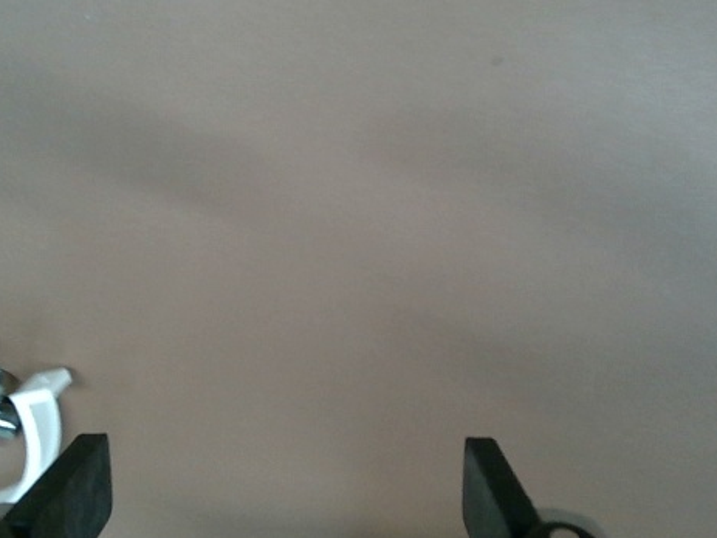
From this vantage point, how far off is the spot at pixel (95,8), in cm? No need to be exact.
28
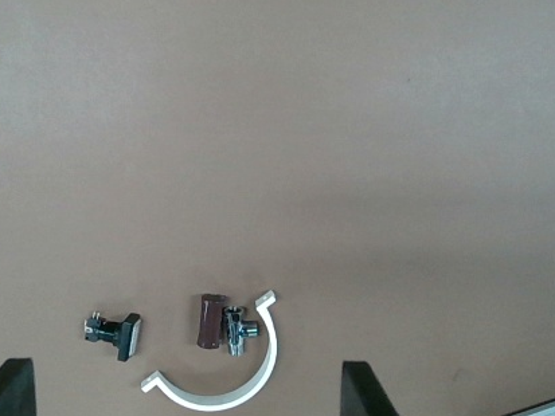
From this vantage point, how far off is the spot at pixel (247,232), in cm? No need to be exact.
64
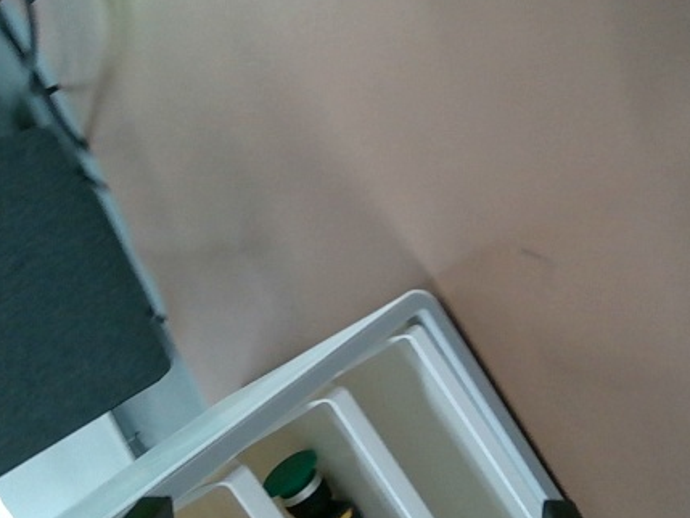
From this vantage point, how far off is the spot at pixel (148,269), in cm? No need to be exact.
69
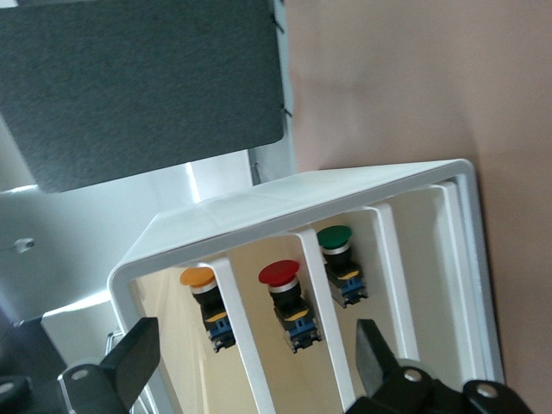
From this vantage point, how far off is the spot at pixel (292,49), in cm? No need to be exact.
58
